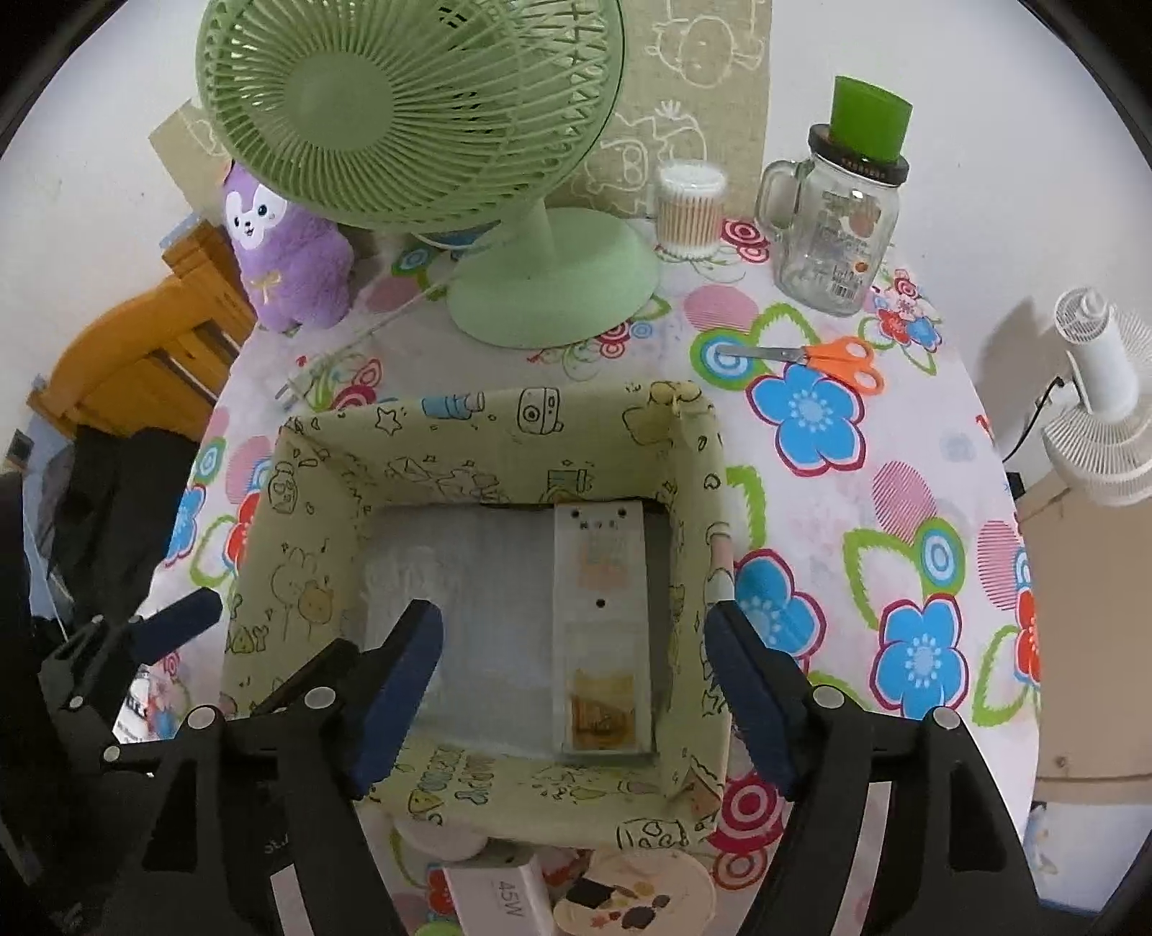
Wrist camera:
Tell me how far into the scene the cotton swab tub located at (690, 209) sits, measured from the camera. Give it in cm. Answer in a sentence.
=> Relative to the camera, the cotton swab tub located at (690, 209) sits at a depth of 28.3 cm.
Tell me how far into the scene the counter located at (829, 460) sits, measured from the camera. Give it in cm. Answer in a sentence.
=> Relative to the camera, the counter located at (829, 460) sits at a depth of 24.0 cm.
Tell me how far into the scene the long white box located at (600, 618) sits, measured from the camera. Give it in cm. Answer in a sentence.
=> Relative to the camera, the long white box located at (600, 618) sits at a depth of 19.5 cm.
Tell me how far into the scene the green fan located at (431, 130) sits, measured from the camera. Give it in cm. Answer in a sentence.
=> Relative to the camera, the green fan located at (431, 130) sits at a depth of 12.6 cm.
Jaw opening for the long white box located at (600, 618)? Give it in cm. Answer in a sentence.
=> Measured across, the long white box located at (600, 618) comes to 4.3 cm.
